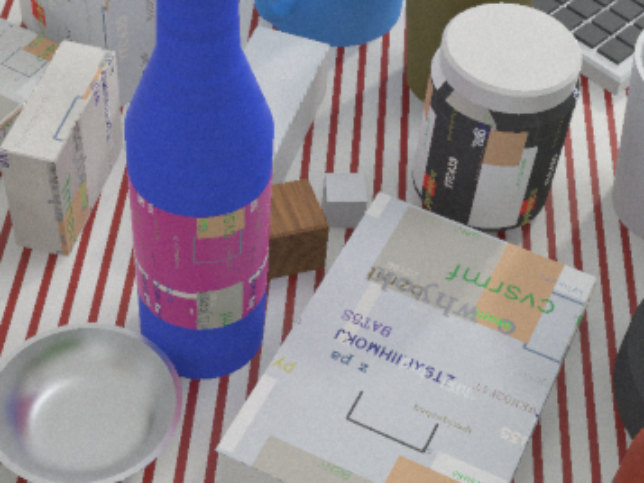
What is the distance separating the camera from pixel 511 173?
1.994 ft

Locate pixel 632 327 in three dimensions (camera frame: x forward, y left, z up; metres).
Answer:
(0.572, -0.147, -0.041)

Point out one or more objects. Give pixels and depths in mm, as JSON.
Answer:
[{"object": "cube", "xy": [296, 229], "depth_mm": 595}, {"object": "bottle", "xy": [199, 155], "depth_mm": 466}]

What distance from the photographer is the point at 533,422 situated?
536 millimetres

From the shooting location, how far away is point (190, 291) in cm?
52.4

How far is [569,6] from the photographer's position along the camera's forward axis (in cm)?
75.4

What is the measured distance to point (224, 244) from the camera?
50.4 cm

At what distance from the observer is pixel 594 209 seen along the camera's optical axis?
665mm

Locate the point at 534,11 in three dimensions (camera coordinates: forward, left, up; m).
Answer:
(0.611, -0.107, 0.116)

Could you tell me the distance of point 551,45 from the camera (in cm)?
59.5

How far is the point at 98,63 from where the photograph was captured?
611 millimetres
